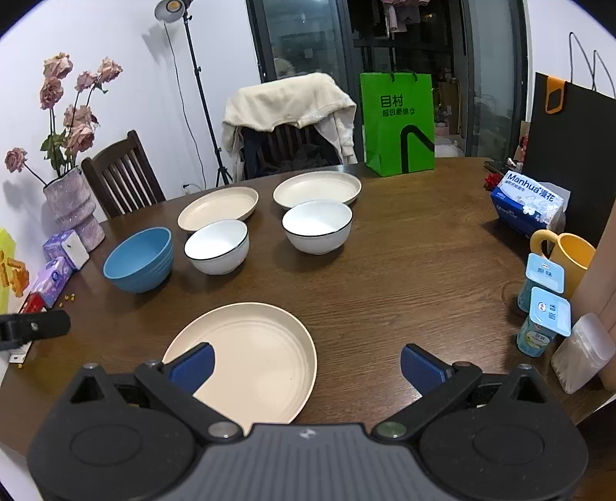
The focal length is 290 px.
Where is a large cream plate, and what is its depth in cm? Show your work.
Position in the image: (322, 185)
Edges: (273, 192), (361, 185)
Span in the image = √((361 − 273)² + (192 − 185)²) = 88 px
Actual span ≈ 20.4 cm
Distance from the camera = focal length × actual span ÷ span in the image = 290 × 20.4 ÷ 88 = 67.2 cm
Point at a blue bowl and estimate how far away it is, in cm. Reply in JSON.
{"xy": [148, 247], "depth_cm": 52.3}
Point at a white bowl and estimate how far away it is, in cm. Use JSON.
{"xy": [227, 235], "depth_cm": 51.1}
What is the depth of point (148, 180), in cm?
116.2
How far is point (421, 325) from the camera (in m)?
0.355
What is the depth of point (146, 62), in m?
1.109
